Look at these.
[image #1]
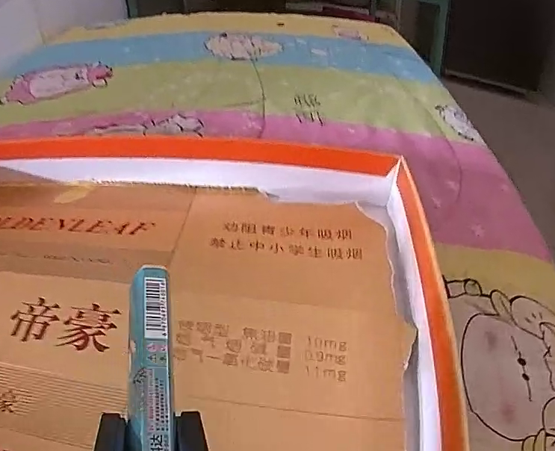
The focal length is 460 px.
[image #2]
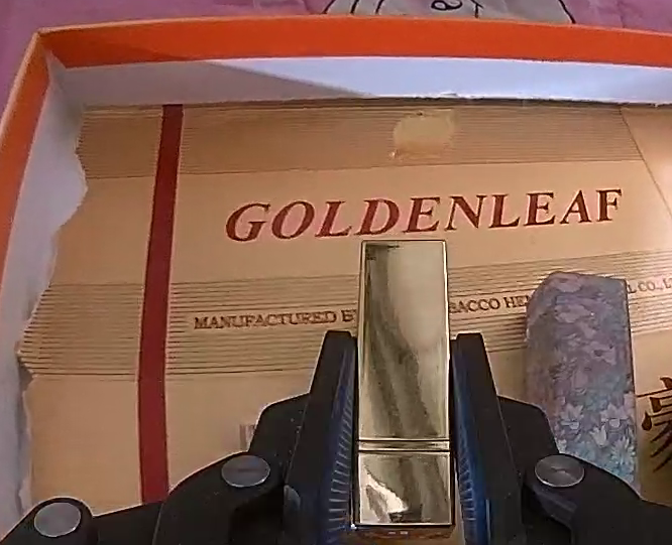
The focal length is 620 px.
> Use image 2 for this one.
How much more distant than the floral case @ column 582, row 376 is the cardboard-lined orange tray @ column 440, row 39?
The depth of the cardboard-lined orange tray @ column 440, row 39 exceeds that of the floral case @ column 582, row 376 by 4.6 cm.
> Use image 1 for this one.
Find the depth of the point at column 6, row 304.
The distance between the lens and the point at column 6, row 304 is 17.8 cm.
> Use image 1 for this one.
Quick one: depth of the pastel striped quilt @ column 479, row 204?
Seen from the camera, the pastel striped quilt @ column 479, row 204 lies at a depth of 28.0 cm.
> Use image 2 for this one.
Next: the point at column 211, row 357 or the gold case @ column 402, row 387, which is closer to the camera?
Of the point at column 211, row 357 and the gold case @ column 402, row 387, nearest the camera position is the gold case @ column 402, row 387.
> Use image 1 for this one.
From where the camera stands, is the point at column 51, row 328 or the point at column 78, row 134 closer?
For the point at column 51, row 328 versus the point at column 78, row 134, closer to the camera is the point at column 51, row 328.
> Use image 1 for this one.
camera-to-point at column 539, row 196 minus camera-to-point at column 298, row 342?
The point at column 539, row 196 is farther from the camera than the point at column 298, row 342 by 115.0 cm.
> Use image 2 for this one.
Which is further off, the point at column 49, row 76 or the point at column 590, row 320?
Measured from the camera, the farther of the point at column 49, row 76 and the point at column 590, row 320 is the point at column 49, row 76.
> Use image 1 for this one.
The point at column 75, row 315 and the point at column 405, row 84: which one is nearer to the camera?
Between the point at column 75, row 315 and the point at column 405, row 84, the one more in the foreground is the point at column 75, row 315.
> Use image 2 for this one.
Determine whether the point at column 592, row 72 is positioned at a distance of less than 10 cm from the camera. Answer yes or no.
No.
